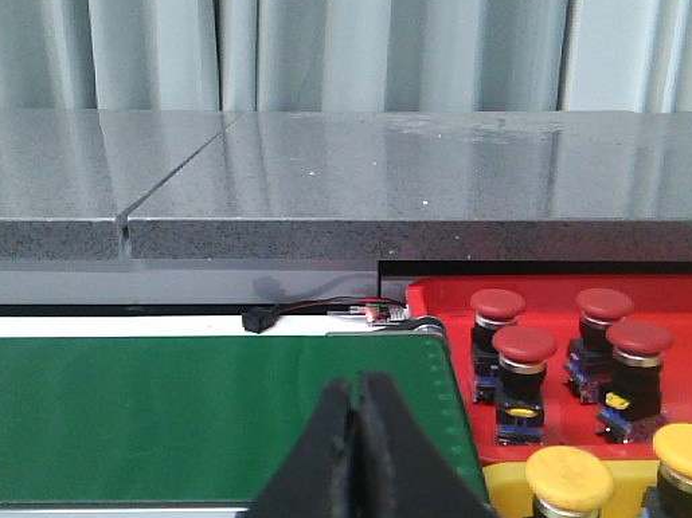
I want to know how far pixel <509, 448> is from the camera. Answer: The camera is 38.0 cm from pixel <509, 448>.
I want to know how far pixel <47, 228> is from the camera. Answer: The camera is 57.7 cm from pixel <47, 228>.
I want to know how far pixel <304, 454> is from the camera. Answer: The camera is 8.7 cm from pixel <304, 454>.
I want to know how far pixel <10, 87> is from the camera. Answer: The camera is 116.9 cm from pixel <10, 87>.
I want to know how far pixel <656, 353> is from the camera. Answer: The camera is 39.4 cm from pixel <656, 353>.
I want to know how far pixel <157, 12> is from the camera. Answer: The camera is 110.8 cm from pixel <157, 12>.
